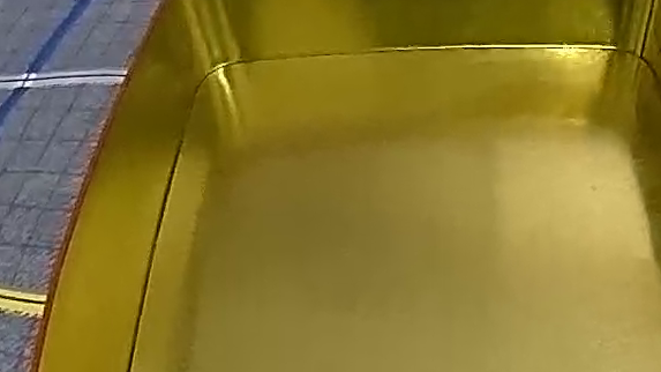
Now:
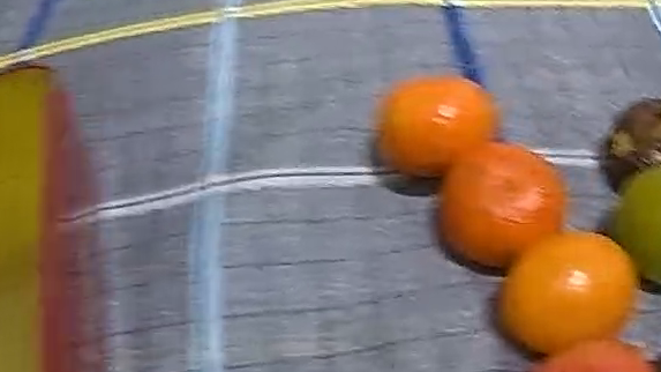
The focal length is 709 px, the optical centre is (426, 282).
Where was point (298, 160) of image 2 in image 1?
out of view
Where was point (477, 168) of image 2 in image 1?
out of view
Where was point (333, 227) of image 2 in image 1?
out of view
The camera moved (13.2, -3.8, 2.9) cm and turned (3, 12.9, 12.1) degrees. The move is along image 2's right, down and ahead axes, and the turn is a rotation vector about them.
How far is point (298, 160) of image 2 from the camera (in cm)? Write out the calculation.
Match in image 1: out of view, so can't triangulate
Depth ≈ 24.7 cm
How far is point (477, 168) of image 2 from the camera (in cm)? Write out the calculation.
Match in image 1: out of view, so can't triangulate
Depth ≈ 20.8 cm
